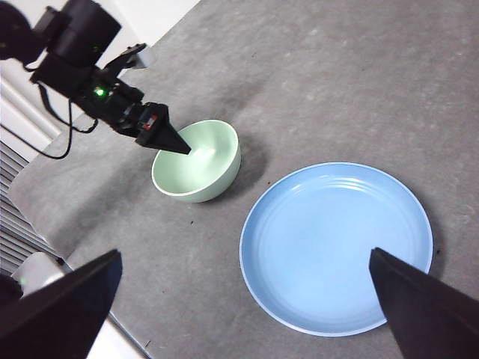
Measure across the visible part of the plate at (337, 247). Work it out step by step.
Physical size ≈ 19.5 cm
Edge pixels: (273, 317), (393, 177)
Size in the image = √((393 − 273)² + (317 − 177)²) = 184 px
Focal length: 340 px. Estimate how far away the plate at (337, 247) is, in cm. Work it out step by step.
Distance from the camera = focal length × physical size / size in the image = 340 × 19.5 / 184 = 36.0 cm
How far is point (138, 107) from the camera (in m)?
0.435
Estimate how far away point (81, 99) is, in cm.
40.7
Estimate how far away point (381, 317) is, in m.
0.305
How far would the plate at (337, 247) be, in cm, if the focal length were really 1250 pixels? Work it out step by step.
Distance from the camera = focal length × physical size / size in the image = 1250 × 19.5 / 184 = 132.5 cm
